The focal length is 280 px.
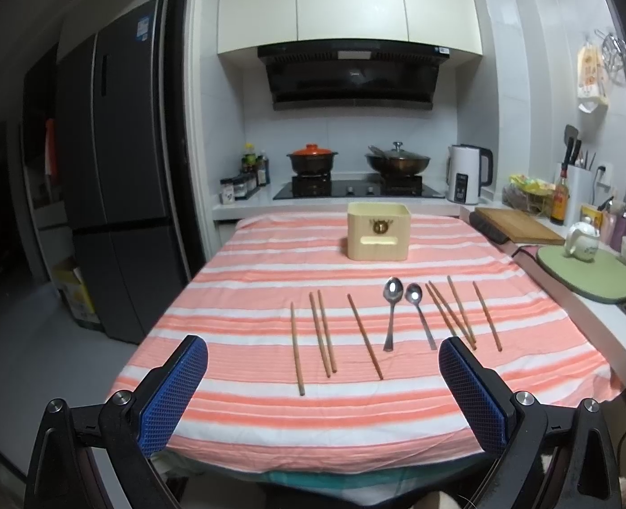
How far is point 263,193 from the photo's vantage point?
1306 millimetres

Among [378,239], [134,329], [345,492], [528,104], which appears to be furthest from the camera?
[134,329]

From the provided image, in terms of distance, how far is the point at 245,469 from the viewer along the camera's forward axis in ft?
0.854

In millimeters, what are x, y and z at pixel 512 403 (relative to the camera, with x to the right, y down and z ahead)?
(60, 45, 58)

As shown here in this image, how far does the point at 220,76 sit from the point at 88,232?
1070 millimetres

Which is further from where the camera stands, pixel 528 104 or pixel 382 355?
pixel 528 104

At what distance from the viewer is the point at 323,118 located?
1441 mm

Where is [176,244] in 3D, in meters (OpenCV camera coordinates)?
(-0.594, -0.047, 1.104)

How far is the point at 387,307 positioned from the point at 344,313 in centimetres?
8.6

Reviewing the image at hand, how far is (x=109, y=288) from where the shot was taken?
126.8 centimetres

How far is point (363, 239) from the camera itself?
2.251 ft

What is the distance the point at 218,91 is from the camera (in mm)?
1076

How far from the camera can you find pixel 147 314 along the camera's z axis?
129.1 cm

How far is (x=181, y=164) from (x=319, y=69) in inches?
32.13

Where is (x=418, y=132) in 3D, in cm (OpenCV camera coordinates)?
(60.9, -71.2, 141.5)

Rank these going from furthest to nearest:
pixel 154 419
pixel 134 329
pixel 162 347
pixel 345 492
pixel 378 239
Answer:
1. pixel 134 329
2. pixel 378 239
3. pixel 162 347
4. pixel 345 492
5. pixel 154 419

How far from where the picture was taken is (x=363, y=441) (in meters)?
0.261

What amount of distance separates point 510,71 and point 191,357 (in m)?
1.446

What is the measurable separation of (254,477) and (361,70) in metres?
1.535

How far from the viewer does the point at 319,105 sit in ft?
4.621

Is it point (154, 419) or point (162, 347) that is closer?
point (154, 419)

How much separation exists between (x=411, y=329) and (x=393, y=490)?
273 mm
